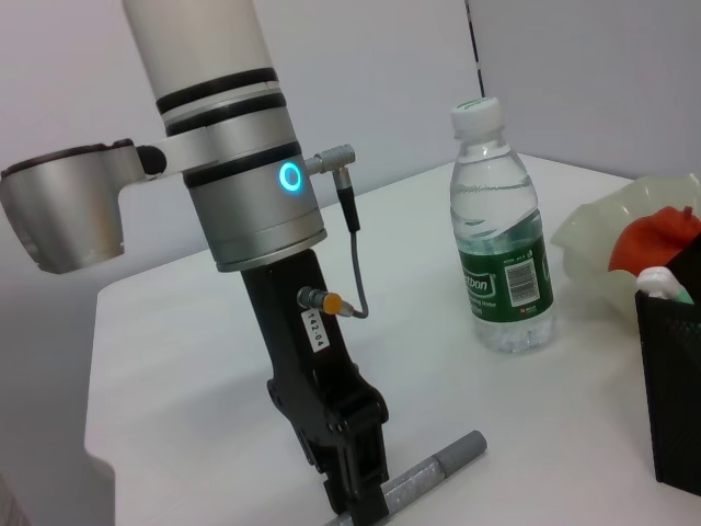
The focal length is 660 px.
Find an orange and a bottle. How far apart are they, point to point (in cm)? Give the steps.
Orange: at (655, 236), depth: about 47.7 cm
Bottle: at (497, 251), depth: about 44.8 cm
Offset across the image: about 11.8 cm
Depth offset = 47.7 - 44.8 = 2.9 cm
Straight-line distance = sqrt(offset across the image^2 + depth offset^2) = sqrt(11.8^2 + 2.9^2) = 12.2 cm
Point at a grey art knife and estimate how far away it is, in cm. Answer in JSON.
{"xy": [435, 468], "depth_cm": 38.0}
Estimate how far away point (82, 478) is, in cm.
98.6
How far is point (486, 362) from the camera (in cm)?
48.4
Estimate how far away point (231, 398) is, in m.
0.531
